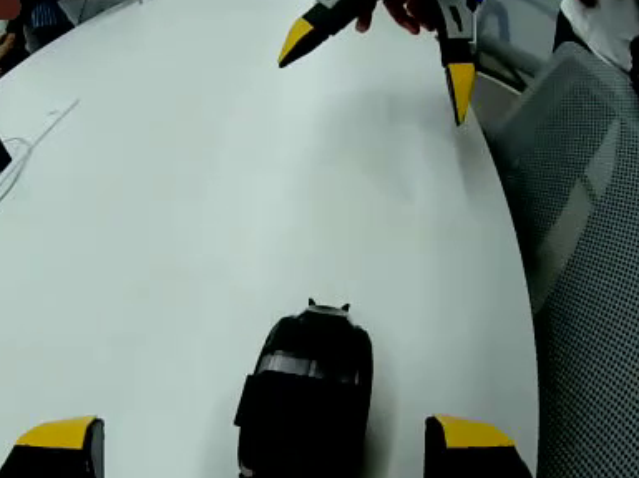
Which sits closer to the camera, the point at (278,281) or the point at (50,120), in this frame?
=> The point at (278,281) is nearer the lens.
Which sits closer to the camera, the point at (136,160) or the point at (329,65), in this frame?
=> The point at (136,160) is nearer the lens.
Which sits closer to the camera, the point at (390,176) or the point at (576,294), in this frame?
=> The point at (576,294) is nearer the lens.
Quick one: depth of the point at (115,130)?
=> 0.364 m.
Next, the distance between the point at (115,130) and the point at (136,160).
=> 0.091 m
